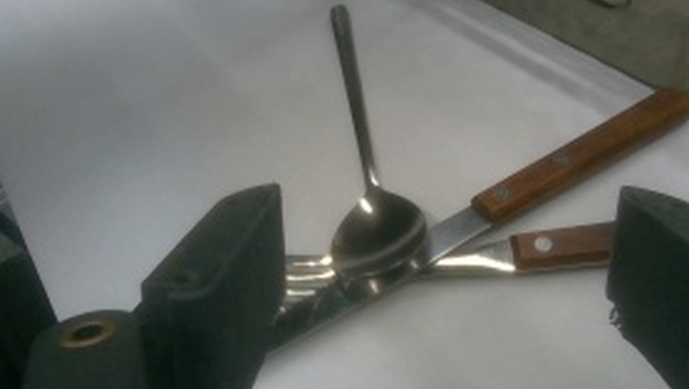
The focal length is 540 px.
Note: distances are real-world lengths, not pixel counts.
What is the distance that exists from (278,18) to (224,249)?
260 mm

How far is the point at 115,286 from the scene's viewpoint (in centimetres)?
22.5

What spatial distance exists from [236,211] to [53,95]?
0.274 metres

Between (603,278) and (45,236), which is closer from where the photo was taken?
(603,278)

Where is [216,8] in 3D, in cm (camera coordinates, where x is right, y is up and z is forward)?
(-7.7, 11.4, 33.5)

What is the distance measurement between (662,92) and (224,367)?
0.204 meters

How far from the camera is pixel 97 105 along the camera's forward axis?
302 mm

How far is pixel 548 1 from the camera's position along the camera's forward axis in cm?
23.6

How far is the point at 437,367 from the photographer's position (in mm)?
173

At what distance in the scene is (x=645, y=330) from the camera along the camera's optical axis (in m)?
0.083

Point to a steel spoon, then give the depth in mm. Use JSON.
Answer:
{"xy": [375, 226], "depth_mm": 183}

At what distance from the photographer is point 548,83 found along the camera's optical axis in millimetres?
235

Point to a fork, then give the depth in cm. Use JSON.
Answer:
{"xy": [301, 263], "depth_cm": 20.6}

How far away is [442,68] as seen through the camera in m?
0.257

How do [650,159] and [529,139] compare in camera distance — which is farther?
[529,139]

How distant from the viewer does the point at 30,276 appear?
0.303 m

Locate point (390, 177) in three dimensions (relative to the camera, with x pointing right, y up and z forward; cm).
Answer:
(2.0, 0.7, 22.5)

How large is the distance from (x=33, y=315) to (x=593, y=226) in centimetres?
27.1

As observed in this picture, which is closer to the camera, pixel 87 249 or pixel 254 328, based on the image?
pixel 254 328
